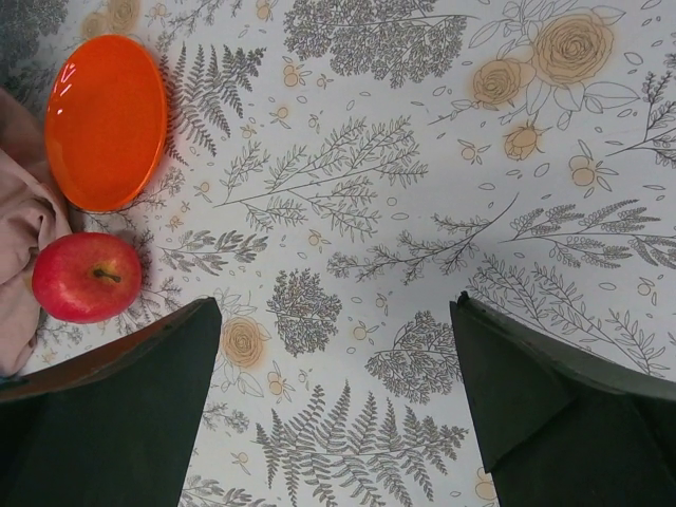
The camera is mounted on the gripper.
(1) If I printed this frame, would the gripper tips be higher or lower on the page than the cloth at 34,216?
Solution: In the frame, the gripper tips appear lower than the cloth at 34,216.
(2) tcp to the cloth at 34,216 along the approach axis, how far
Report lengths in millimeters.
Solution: Approximately 173 mm.
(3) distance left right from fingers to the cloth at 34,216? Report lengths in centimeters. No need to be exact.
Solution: Maybe 26 cm left.
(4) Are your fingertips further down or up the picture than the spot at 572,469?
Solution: The fingertips are further up in the picture.
